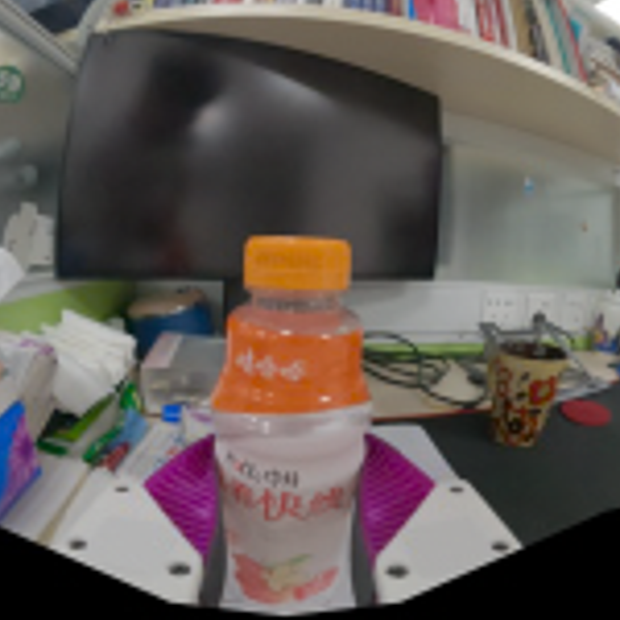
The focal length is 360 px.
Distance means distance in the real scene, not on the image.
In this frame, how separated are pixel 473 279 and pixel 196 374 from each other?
0.543 metres

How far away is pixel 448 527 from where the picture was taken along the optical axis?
7.6cm

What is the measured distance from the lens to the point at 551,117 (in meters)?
0.490

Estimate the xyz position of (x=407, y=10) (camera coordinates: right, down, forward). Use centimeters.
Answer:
(15.2, -42.9, 37.0)

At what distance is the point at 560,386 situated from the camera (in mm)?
484

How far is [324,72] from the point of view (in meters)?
0.436

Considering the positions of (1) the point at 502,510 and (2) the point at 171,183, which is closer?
(1) the point at 502,510

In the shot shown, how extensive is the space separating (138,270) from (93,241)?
0.222ft

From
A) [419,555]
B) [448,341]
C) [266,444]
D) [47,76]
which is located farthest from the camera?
[448,341]

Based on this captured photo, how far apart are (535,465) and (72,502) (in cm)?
41.7

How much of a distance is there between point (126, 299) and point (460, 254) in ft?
2.020

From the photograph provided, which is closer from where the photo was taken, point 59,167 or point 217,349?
point 59,167

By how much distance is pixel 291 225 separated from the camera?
0.468m

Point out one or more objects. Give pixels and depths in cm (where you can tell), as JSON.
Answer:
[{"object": "clear plastic bottle", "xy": [287, 448]}, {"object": "black mat", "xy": [568, 481]}, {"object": "orange cap", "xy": [295, 262], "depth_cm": 9.8}, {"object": "dark monitor", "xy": [237, 159], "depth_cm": 42.0}, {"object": "small brown patterned cup", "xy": [527, 386], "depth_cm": 31.3}]

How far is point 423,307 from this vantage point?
643 mm

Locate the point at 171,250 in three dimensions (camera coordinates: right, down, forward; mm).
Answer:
(-167, -71, 410)

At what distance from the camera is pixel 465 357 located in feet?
2.154

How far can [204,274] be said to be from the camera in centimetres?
43.5
